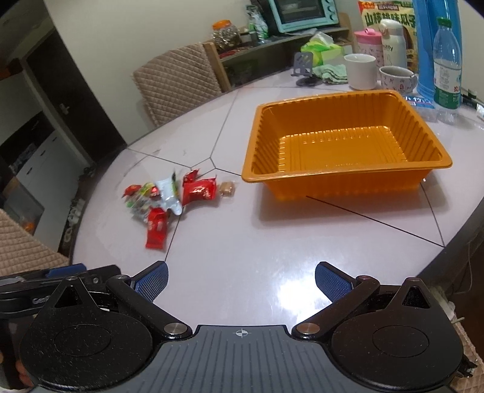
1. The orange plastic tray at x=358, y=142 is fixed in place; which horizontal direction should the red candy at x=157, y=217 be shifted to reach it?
right
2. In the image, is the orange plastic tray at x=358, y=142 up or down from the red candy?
up
